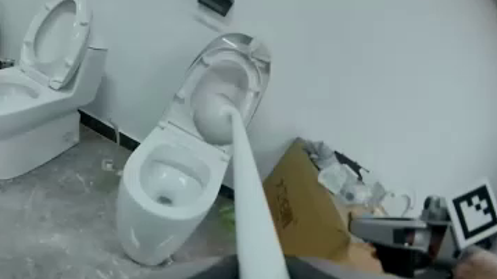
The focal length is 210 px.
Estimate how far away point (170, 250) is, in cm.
73.3
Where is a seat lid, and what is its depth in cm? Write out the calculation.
Pixel: (231, 68)
Edge pixels: (187, 70), (258, 105)
Span in pixels = sqrt((258 - 187)^2 + (105 - 70)^2) = 79 px
Physical span: about 35.7 cm
Depth = focal length * physical span / span in pixels = 210 * 35.7 / 79 = 94.9 cm
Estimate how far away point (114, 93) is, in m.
1.146
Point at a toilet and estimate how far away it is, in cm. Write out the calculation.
Pixel: (172, 176)
Edge pixels: (157, 123), (225, 169)
Span in pixels = sqrt((225 - 157)^2 + (169 - 123)^2) = 82 px
Physical span: about 38.5 cm
Depth = focal length * physical span / span in pixels = 210 * 38.5 / 82 = 98.6 cm
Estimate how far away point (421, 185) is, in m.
1.459
